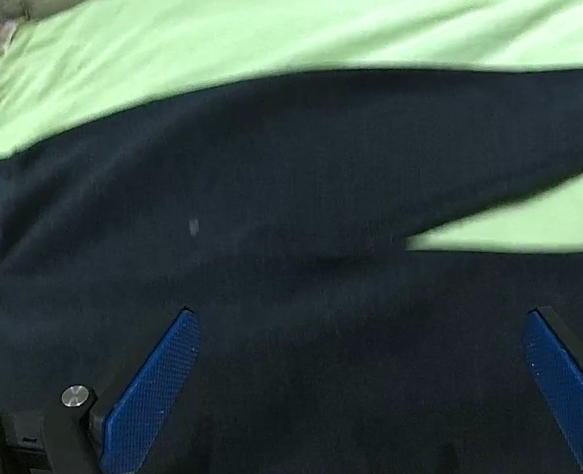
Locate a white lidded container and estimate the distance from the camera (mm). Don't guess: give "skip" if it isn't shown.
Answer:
skip
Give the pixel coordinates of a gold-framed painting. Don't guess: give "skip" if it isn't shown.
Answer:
skip
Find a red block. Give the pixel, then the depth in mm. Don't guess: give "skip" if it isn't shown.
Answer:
skip
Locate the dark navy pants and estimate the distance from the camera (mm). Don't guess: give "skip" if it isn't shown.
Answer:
x=263, y=278, 223 millimetres
